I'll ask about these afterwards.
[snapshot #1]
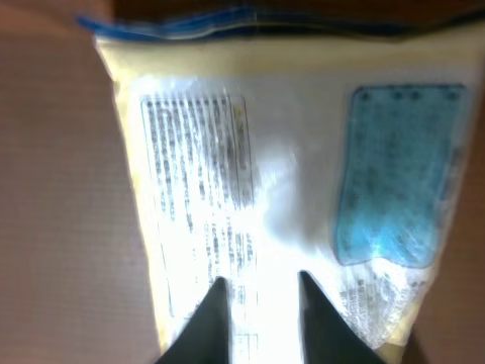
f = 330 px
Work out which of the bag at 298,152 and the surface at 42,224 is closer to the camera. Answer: Pretty sure it's the bag at 298,152.
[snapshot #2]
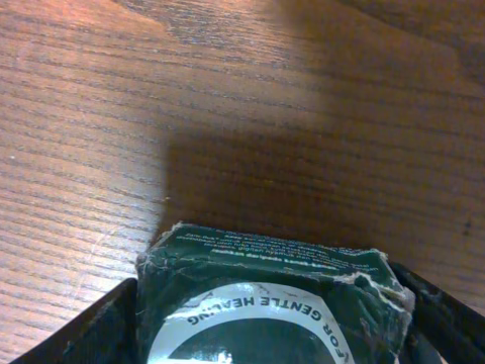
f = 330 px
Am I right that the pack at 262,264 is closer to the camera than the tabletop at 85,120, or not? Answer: yes
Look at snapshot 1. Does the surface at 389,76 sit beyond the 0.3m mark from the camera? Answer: no
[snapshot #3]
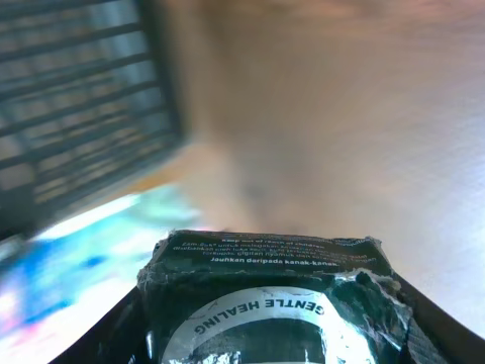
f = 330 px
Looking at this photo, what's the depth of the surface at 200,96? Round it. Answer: Roughly 0.42m from the viewpoint.
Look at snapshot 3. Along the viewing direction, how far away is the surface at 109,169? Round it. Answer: It's 0.46m away.
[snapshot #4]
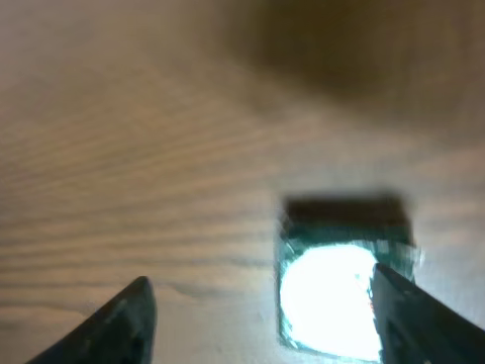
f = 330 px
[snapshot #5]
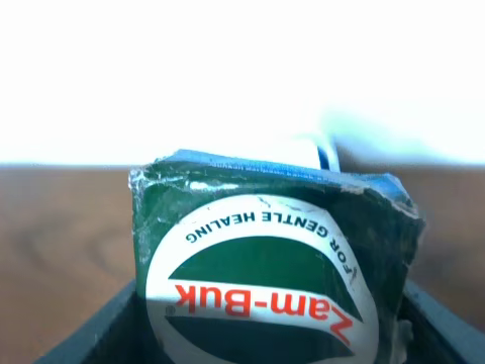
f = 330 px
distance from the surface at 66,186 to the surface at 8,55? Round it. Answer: They're about 0.18m apart.
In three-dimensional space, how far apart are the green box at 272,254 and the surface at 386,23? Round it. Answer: I'd say 0.18m.
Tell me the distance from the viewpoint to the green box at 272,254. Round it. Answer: Roughly 0.06m.
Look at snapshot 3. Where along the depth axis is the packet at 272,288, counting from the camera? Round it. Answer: It's 0.08m away.
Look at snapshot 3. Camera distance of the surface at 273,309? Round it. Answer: It's roughly 0.08m from the lens.
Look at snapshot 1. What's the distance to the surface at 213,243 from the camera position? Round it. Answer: 0.16m, roughly.
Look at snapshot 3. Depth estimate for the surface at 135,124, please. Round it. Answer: That's 0.45m.
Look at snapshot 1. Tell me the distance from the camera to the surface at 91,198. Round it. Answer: Estimated at 0.15m.
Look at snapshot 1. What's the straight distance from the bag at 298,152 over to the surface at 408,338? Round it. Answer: 0.12m
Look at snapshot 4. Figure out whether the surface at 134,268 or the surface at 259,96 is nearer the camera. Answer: The surface at 259,96 is closer.
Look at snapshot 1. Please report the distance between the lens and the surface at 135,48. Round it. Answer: Depth: 0.13m.
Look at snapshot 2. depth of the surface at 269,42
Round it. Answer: About 0.09m.
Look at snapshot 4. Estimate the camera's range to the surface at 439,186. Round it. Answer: Maybe 0.16m.
